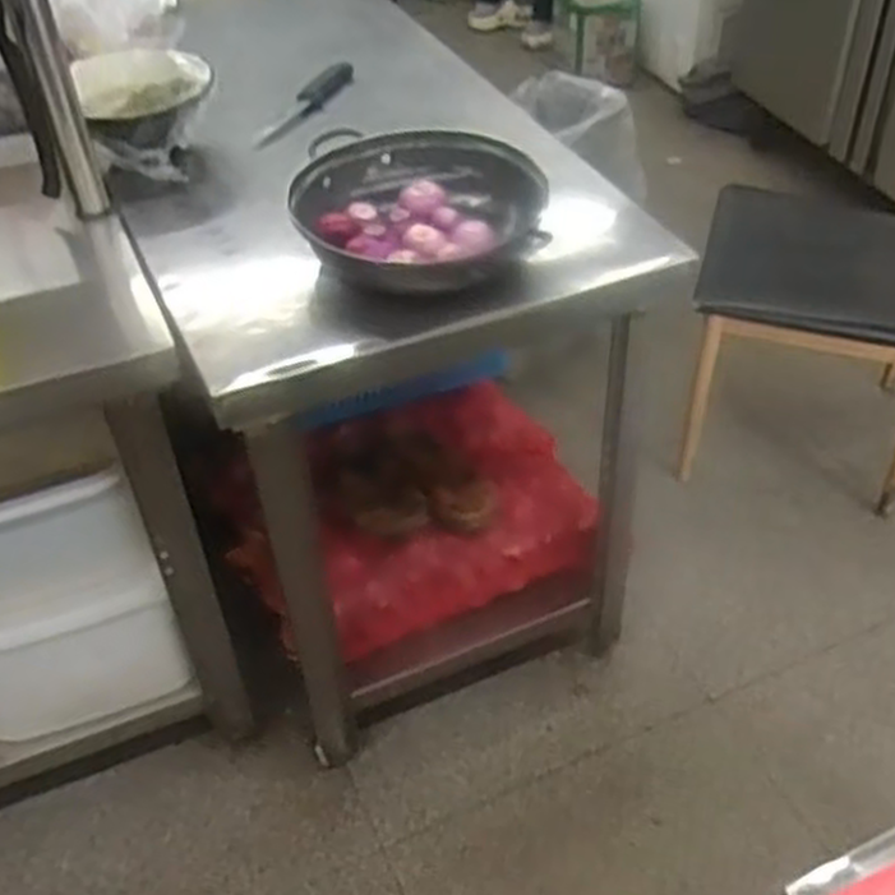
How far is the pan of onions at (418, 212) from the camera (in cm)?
118.3
